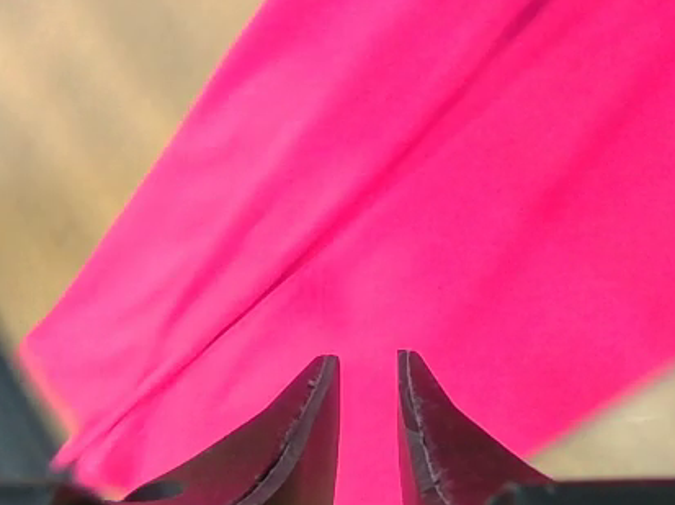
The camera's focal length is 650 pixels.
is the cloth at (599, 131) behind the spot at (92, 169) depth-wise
no
